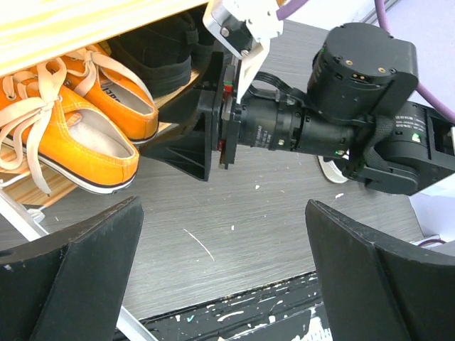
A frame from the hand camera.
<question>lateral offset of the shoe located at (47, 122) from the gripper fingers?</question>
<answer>Around 171 millimeters left.</answer>
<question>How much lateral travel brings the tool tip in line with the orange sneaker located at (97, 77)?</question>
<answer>For the orange sneaker located at (97, 77): 140 millimeters left.</answer>
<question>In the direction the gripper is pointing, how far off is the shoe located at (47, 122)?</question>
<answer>Roughly 123 millimeters.</answer>
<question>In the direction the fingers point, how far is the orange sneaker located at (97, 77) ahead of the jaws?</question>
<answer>It's 187 millimeters.</answer>
